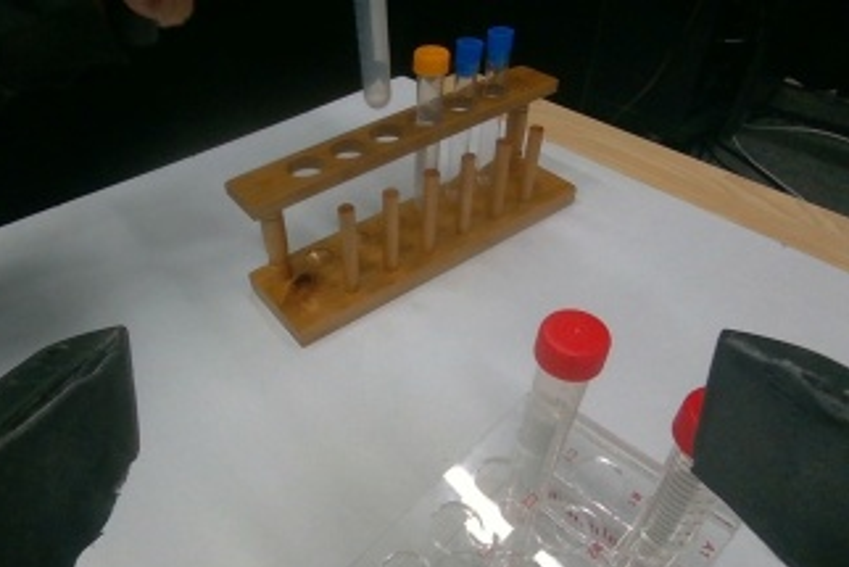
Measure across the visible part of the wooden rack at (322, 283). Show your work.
Actual size: about 19.4 cm
Edge pixels: (268, 261), (538, 149)
Apparent size = sqrt((538 - 268)^2 + (261 - 149)^2) = 292 px
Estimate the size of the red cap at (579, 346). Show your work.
Actual size: about 2.0 cm
Edge pixels: (539, 337), (608, 354)
Apparent size = sqrt((608 - 539)^2 + (354 - 337)^2) = 71 px
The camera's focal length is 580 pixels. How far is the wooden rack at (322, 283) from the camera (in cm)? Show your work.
Distance from the camera = focal length * actual size / apparent size = 580 * 19.4 / 292 = 38.5 cm
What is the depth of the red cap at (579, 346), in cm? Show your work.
Distance from the camera = focal length * actual size / apparent size = 580 * 2.0 / 71 = 16.3 cm
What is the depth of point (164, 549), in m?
0.26
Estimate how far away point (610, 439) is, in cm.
20.4
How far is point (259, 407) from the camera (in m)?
0.32
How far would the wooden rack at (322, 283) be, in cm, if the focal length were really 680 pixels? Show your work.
Distance from the camera = focal length * actual size / apparent size = 680 * 19.4 / 292 = 45.2 cm
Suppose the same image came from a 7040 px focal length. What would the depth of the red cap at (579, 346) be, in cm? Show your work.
Distance from the camera = focal length * actual size / apparent size = 7040 * 2.0 / 71 = 198.3 cm
